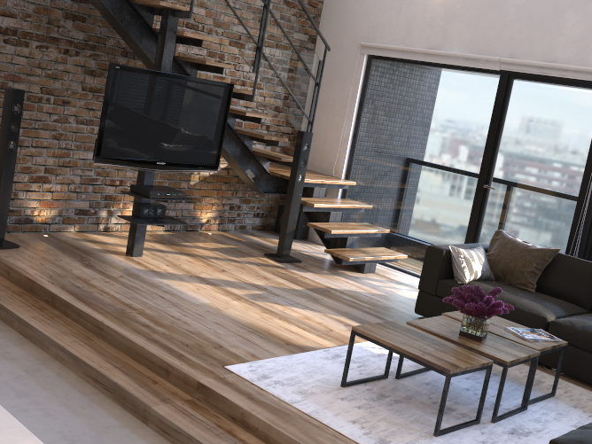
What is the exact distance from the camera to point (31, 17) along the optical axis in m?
6.11

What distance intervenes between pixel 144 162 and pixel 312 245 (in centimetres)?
267

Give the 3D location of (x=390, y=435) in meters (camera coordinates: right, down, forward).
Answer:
(0.46, 1.03, 3.84)

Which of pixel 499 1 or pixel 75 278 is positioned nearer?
pixel 75 278

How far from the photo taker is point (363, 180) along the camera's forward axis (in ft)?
26.5

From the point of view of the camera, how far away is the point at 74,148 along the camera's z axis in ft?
21.9

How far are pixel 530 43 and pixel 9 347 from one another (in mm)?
4846

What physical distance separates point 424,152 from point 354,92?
3.42ft

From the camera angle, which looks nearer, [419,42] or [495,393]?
[495,393]

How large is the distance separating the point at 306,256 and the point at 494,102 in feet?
7.44

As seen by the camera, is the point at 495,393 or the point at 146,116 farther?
the point at 146,116

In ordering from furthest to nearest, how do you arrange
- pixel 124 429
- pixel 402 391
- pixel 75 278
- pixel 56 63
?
pixel 56 63, pixel 75 278, pixel 402 391, pixel 124 429

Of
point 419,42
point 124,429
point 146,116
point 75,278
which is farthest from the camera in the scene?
point 419,42

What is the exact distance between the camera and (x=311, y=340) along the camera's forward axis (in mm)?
5087

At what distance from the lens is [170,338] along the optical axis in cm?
463

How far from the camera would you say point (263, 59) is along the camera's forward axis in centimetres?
666

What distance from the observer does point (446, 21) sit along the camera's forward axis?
7.33 m

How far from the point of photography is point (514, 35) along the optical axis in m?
6.86

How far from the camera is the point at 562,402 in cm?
477

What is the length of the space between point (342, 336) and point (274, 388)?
4.03 ft

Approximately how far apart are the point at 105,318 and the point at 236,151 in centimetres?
294

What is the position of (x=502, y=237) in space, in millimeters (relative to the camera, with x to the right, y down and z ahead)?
(1650, 119, 6303)

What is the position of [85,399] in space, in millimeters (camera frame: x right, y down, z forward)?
(-1096, 922, 4097)
